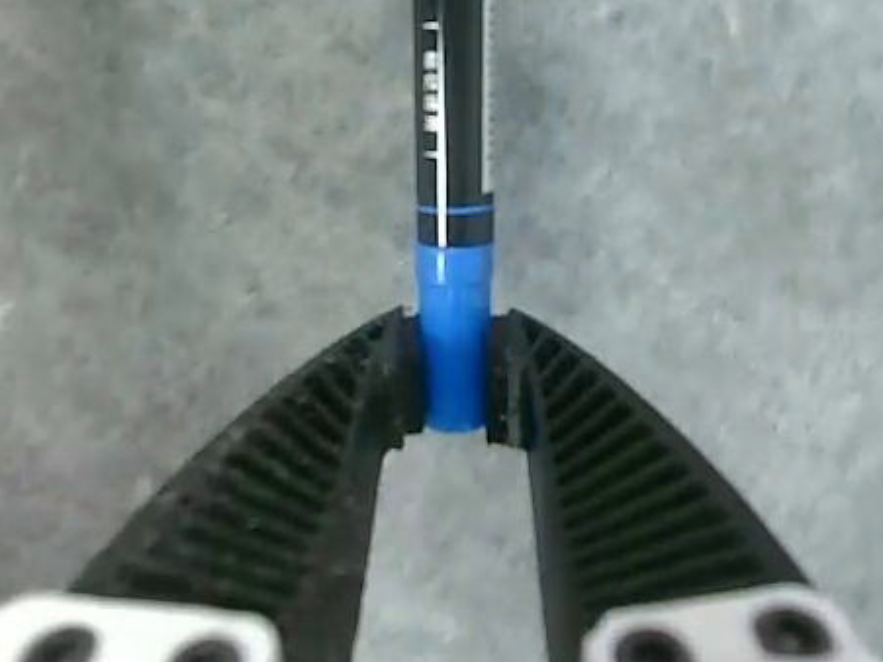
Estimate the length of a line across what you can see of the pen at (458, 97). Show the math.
Actual size ≈ 1.0 cm
Endpoints: (416, 97), (488, 97)
Size in the image = 488 - 416 = 72 px
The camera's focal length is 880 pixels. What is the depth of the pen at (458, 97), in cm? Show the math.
Depth = focal length × actual size / size in the image = 880 × 1.0 / 72 = 12.2 cm
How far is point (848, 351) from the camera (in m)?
0.210
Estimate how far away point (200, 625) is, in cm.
7.5
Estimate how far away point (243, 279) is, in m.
0.205
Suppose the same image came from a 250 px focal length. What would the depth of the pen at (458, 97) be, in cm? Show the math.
Depth = focal length × actual size / size in the image = 250 × 1.0 / 72 = 3.5 cm
